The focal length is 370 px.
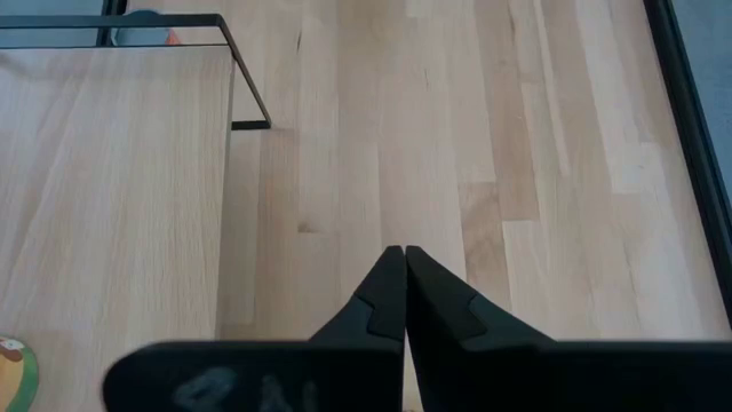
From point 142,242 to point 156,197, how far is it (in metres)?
0.034

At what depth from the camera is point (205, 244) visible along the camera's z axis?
27.1 cm

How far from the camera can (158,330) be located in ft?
0.835

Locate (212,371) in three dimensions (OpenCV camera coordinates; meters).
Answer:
(-0.014, 0.015, 0.034)

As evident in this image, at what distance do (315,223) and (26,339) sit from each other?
0.257 metres

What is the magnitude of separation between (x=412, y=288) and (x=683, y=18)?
651mm

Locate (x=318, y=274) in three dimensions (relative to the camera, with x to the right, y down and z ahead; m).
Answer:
(-0.051, 0.078, 0.412)

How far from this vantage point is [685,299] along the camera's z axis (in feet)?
1.364

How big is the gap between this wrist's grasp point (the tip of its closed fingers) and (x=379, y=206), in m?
0.325

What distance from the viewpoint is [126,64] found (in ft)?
1.005

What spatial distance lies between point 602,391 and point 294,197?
413 mm

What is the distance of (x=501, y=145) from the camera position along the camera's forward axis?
45.7 centimetres

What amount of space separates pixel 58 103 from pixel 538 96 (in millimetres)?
507

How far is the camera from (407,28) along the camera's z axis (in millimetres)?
496

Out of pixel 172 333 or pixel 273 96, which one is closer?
pixel 172 333

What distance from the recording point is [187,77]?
305 millimetres

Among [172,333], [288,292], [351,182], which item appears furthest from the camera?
[351,182]

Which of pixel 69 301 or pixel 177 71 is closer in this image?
pixel 69 301

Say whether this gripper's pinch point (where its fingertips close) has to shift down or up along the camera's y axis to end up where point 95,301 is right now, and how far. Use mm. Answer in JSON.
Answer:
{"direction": "down", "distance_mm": 50}

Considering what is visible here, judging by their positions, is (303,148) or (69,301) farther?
(303,148)

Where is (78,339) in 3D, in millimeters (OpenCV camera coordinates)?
(-196, 93, 252)

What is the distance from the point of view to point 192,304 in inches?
10.23

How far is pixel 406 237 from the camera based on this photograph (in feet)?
1.395

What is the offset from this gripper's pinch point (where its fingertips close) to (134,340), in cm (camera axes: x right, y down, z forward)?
(-16.9, 7.5, 14.3)

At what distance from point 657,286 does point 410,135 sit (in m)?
0.332

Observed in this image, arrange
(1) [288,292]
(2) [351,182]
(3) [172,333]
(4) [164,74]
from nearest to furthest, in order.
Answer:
(3) [172,333], (4) [164,74], (1) [288,292], (2) [351,182]

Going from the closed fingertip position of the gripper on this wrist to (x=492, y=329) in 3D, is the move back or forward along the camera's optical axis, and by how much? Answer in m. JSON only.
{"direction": "back", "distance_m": 0.047}
